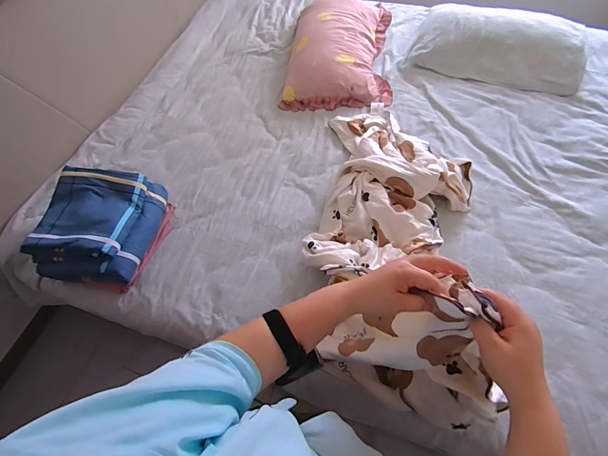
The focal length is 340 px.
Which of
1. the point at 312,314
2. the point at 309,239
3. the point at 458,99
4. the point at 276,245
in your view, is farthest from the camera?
the point at 458,99

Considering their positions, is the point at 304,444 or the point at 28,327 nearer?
the point at 304,444

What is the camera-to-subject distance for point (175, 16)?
1.618m

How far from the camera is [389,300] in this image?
431 millimetres

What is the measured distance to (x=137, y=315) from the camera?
3.383 ft

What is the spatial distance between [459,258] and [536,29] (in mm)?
1089

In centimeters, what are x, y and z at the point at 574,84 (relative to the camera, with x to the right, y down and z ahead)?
(104.3, -55.2, 130.2)

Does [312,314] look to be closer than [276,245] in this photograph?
Yes

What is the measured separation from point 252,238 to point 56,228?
1.848 ft

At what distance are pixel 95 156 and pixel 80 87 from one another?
297mm

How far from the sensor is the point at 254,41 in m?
1.678

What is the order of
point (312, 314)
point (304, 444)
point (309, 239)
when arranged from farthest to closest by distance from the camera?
point (309, 239), point (312, 314), point (304, 444)

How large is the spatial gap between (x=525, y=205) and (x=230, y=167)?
102.4cm

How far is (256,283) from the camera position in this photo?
1.029 m

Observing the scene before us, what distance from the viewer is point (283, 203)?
1172mm

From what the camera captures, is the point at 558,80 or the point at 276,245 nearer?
the point at 276,245

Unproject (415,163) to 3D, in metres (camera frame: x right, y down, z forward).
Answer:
(0.360, -0.206, 1.086)

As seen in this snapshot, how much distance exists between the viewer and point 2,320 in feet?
4.435

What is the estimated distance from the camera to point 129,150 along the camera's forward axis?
4.446 ft

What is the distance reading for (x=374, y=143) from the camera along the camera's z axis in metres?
1.165

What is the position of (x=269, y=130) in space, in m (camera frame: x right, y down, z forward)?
(-0.139, -0.394, 1.362)

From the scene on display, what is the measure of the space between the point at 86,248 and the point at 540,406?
103.9cm

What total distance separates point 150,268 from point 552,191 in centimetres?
133.8
